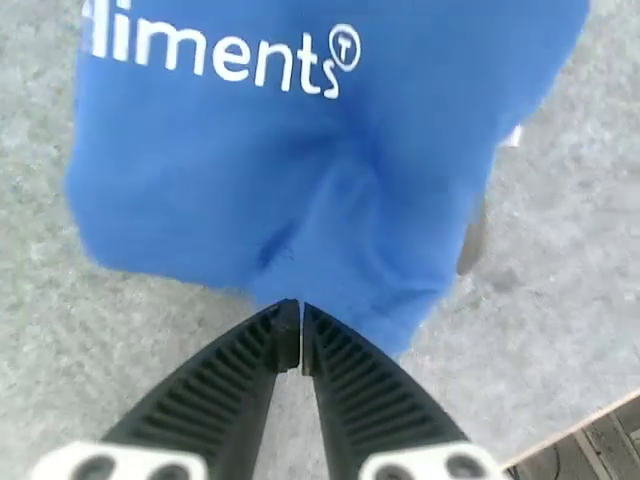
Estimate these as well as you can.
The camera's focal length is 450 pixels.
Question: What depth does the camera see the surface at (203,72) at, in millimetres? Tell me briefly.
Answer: Measured from the camera, the surface at (203,72) is 153 millimetres away.

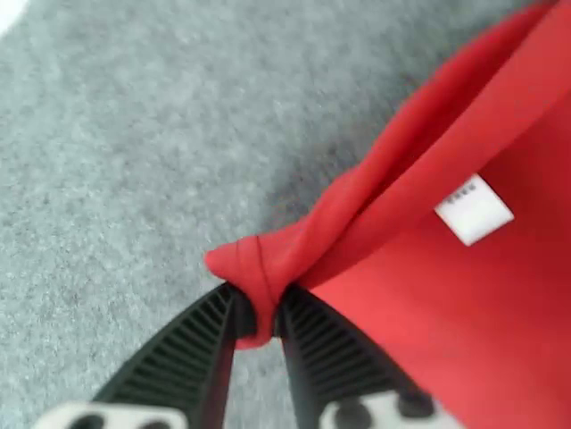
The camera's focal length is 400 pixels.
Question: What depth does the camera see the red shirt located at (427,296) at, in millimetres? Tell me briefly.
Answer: Measured from the camera, the red shirt located at (427,296) is 173 millimetres away.

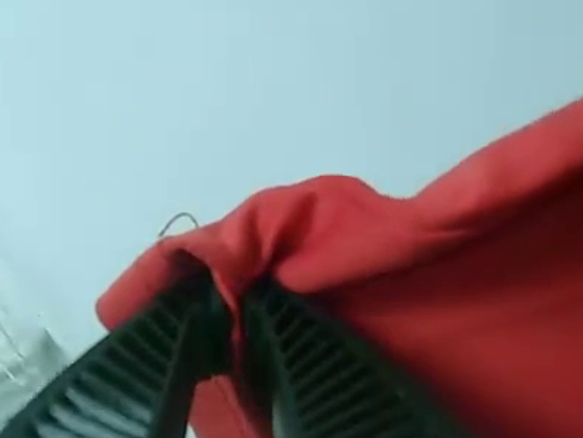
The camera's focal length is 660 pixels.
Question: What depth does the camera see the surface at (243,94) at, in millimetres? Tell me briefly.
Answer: Measured from the camera, the surface at (243,94) is 543 millimetres away.

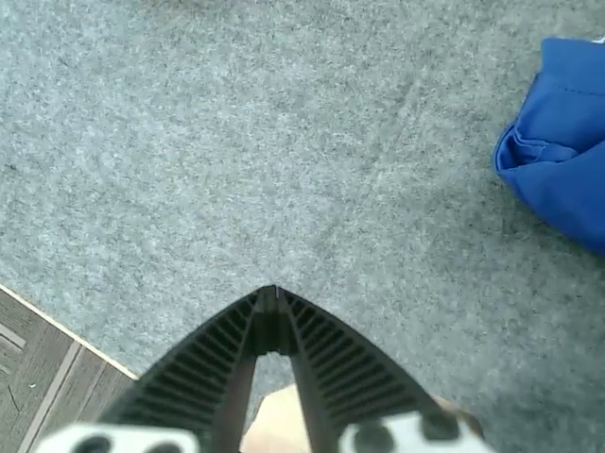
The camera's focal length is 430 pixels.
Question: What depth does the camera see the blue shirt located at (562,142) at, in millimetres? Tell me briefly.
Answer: Measured from the camera, the blue shirt located at (562,142) is 218 millimetres away.

